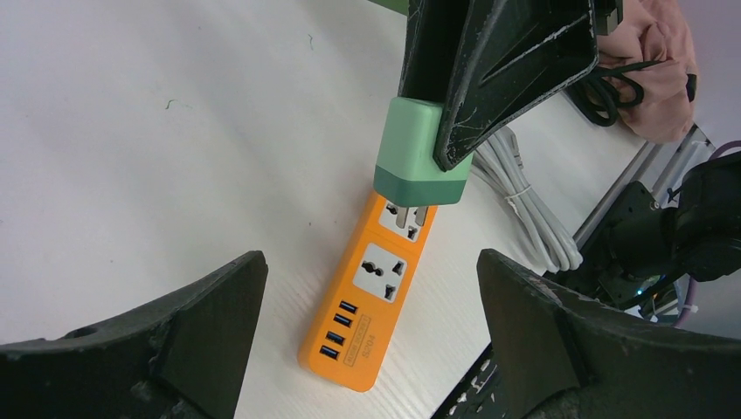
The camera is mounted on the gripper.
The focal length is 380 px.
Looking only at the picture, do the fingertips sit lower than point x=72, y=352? No.
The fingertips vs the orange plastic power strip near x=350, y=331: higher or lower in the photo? Higher.
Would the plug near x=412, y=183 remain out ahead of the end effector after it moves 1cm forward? Yes.
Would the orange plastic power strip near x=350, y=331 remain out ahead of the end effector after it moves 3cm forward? No.
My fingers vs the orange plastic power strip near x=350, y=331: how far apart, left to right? Left by 1.5cm.
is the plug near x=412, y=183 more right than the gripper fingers Yes.
